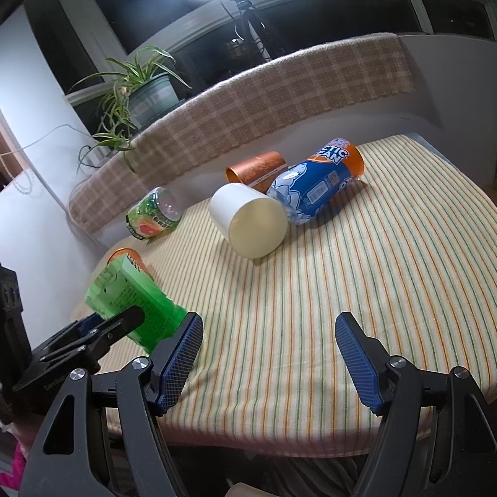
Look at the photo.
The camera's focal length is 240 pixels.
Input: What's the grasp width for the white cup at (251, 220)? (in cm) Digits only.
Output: 6.5
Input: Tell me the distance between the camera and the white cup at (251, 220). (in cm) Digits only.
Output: 24.7
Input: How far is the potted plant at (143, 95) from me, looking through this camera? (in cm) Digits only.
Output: 41.7
